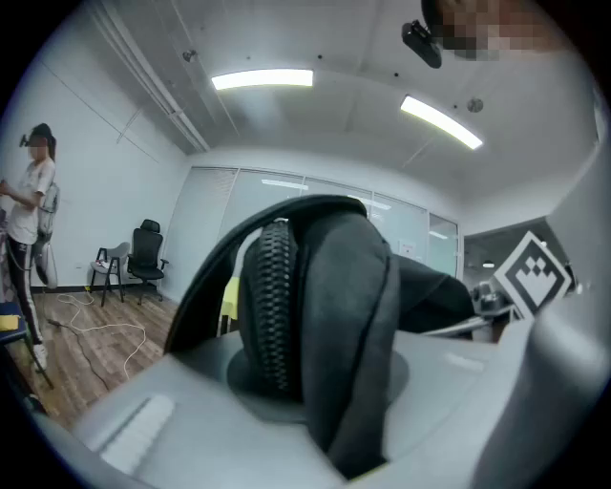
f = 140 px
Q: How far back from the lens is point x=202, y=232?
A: Estimated at 2.02 meters.
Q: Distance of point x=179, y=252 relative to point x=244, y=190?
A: I get 1.53 meters.
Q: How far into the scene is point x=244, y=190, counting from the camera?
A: 2.14 meters from the camera.
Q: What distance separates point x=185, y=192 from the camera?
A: Maybe 2.12 meters.
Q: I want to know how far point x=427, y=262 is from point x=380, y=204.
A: That's roughly 1.30 meters.
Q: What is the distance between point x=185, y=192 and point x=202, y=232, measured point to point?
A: Best guess: 0.97 meters.
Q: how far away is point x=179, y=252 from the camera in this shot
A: Maybe 1.96 meters.
